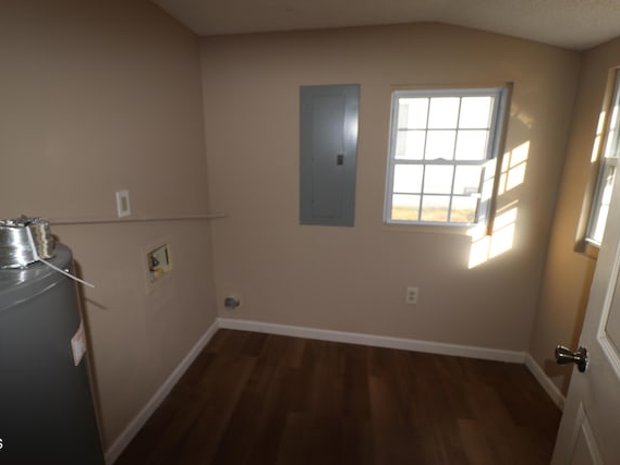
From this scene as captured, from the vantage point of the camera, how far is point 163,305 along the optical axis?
6.25 feet

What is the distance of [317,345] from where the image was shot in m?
2.51

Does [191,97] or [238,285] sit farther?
[238,285]

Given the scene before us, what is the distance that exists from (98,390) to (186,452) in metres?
0.56

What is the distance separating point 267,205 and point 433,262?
4.16 ft

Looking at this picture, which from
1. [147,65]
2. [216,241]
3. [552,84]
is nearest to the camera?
[147,65]

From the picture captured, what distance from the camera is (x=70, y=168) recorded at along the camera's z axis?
4.04 ft

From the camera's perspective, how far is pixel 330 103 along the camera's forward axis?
2144 mm

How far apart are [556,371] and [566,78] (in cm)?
175

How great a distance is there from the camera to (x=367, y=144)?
2.17 metres

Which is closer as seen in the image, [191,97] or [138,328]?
[138,328]

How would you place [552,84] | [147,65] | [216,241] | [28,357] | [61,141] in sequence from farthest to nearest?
[216,241]
[552,84]
[147,65]
[61,141]
[28,357]

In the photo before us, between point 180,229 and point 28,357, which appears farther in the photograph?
point 180,229

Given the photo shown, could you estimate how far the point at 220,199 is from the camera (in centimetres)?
244

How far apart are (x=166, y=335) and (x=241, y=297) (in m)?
0.76

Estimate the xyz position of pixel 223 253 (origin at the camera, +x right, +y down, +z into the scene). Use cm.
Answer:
(-70, 17, 255)

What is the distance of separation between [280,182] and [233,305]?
3.60ft

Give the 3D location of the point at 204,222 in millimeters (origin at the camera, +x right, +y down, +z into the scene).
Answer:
(-812, -76, 2391)

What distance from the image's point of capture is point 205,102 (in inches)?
89.6

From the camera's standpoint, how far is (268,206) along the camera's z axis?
2391 mm

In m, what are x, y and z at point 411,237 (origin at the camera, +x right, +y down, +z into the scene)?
(0.71, 0.04, 2.27)

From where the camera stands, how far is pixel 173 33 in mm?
1862

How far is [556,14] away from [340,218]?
1503 millimetres
